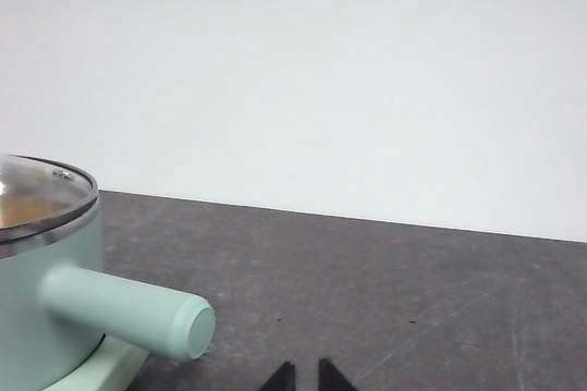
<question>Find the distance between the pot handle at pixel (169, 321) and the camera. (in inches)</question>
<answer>I'd estimate 8.6in.</answer>
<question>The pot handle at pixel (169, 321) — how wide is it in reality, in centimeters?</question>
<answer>Approximately 2.8cm.</answer>
